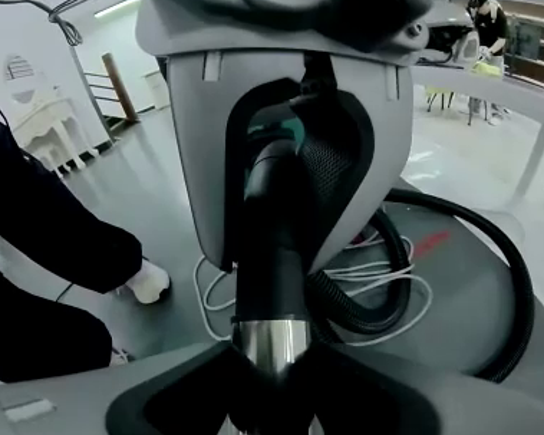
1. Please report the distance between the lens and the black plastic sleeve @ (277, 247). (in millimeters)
97mm
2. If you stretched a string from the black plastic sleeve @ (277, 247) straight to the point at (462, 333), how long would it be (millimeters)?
454mm
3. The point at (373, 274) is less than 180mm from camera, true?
no
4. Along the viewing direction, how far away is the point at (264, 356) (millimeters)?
68mm
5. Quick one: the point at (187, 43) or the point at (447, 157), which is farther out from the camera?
the point at (447, 157)
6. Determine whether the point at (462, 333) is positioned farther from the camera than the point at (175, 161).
no
